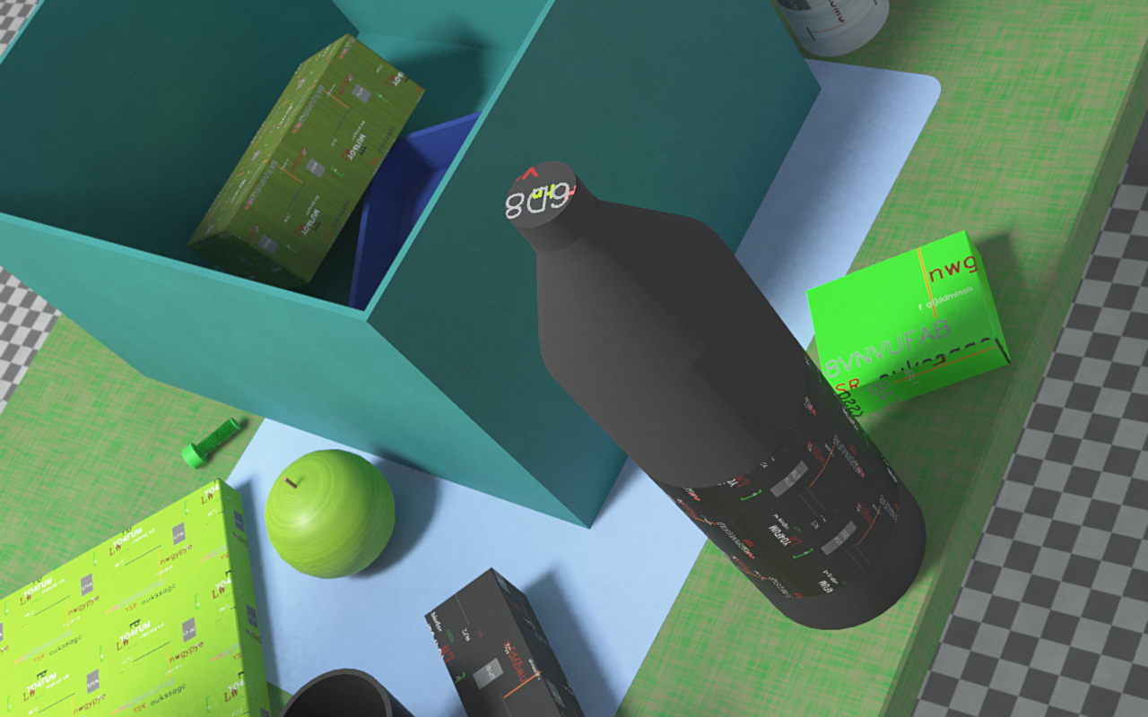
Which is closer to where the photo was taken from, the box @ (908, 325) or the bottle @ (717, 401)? the bottle
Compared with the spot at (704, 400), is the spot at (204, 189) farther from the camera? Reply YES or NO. YES
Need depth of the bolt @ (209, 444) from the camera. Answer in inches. about 44.7 inches
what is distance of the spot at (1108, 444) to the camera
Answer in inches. about 73.4 inches
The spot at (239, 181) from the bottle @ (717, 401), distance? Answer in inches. about 20.9 inches
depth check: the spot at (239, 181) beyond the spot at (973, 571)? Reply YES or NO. NO
